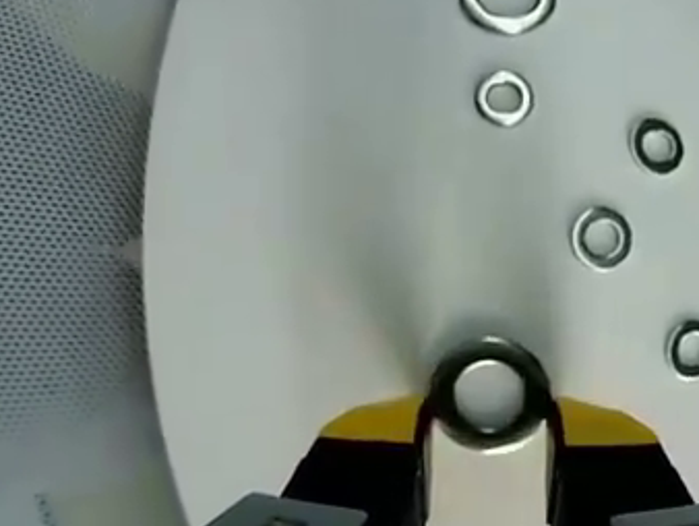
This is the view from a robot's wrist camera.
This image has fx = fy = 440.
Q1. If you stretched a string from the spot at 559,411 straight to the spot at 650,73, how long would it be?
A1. 11.2 centimeters

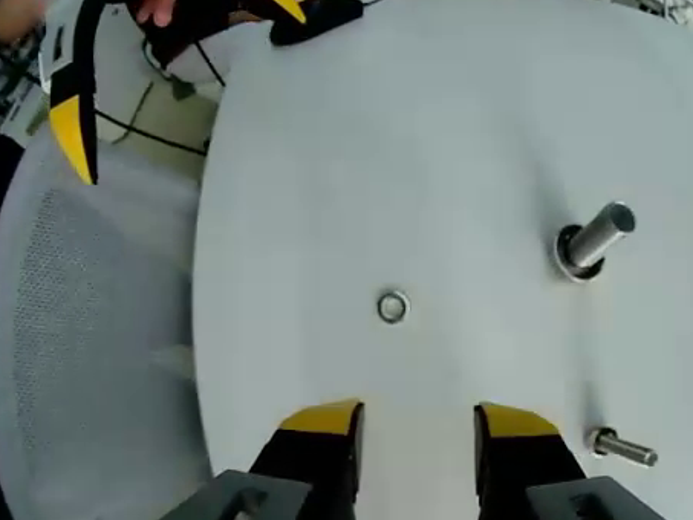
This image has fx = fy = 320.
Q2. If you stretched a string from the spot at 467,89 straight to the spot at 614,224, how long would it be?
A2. 17.5 centimeters

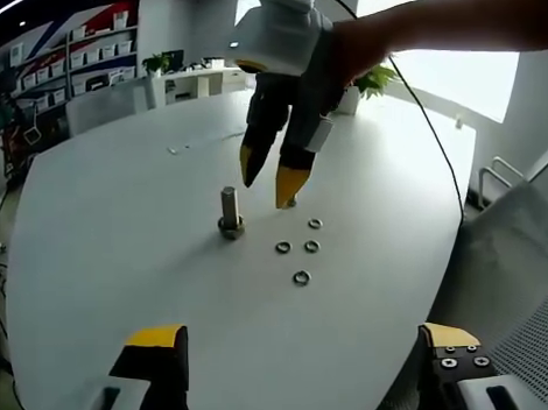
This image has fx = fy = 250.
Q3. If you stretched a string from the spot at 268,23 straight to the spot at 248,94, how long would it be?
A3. 114.8 centimeters

